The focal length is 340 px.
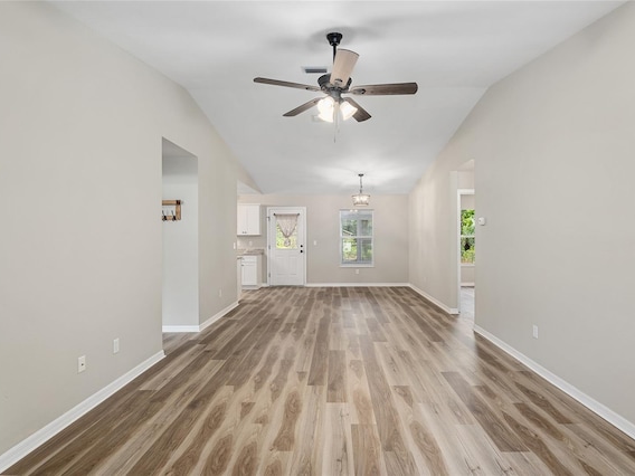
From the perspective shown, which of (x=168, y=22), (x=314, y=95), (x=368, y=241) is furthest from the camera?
(x=368, y=241)

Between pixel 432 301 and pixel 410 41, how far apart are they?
4874mm

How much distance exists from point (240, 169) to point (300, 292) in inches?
122

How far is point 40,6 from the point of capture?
2304 millimetres

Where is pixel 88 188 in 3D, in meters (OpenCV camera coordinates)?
(-1.70, -0.37, 2.65)

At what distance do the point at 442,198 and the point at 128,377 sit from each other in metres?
5.10

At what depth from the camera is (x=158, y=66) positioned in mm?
3470

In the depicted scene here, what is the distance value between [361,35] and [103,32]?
6.72 feet

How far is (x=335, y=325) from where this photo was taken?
193 inches

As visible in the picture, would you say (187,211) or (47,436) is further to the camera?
(187,211)

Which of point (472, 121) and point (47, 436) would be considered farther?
point (472, 121)

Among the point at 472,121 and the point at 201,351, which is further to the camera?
the point at 472,121

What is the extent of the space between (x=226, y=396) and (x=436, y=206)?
4868 millimetres

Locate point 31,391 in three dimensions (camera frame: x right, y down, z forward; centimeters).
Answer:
(-174, 94, 218)

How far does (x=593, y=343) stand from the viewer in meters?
2.48

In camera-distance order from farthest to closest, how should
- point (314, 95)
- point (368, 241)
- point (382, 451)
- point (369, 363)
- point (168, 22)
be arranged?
1. point (368, 241)
2. point (314, 95)
3. point (369, 363)
4. point (168, 22)
5. point (382, 451)

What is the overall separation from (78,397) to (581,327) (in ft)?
12.4

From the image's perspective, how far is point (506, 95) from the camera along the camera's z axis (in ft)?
12.0

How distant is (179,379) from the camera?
314 centimetres

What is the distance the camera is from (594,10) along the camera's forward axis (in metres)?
2.35

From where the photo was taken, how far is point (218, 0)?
7.73 feet

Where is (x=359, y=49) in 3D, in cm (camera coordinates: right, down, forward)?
(38, -169, 309)

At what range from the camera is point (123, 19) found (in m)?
2.61
